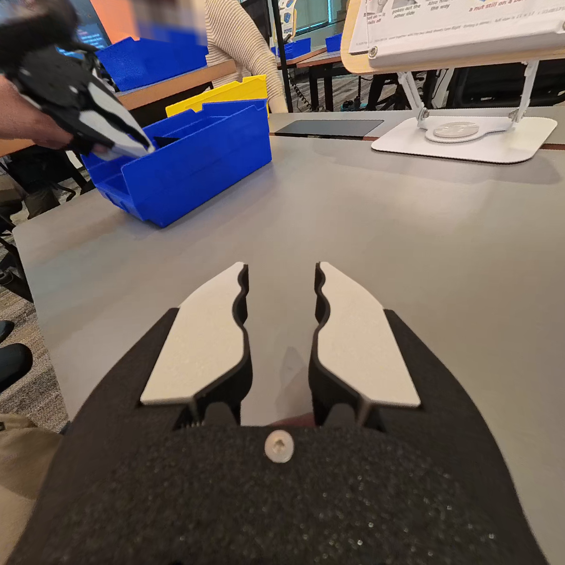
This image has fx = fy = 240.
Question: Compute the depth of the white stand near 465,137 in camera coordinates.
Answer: 14.6 inches

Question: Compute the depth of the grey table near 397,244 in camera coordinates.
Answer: 10.0 inches

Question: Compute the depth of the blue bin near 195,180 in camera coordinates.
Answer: 15.2 inches

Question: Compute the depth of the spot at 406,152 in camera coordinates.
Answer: 15.3 inches

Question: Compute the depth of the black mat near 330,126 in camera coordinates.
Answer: 22.4 inches

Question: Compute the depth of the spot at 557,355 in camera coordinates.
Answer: 6.1 inches

